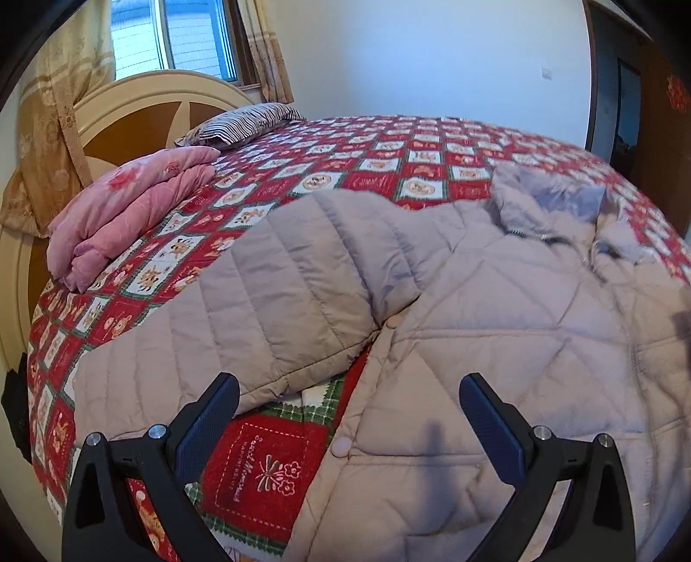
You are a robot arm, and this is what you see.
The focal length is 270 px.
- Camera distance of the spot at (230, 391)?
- It's 9.8 centimeters away.
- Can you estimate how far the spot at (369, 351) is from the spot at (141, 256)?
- Around 44.5 centimeters.
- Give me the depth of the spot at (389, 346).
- Around 18.9 centimeters.
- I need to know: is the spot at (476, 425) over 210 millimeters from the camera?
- no
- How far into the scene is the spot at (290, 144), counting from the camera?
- Close to 78.2 centimeters.
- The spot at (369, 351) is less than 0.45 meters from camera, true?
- yes
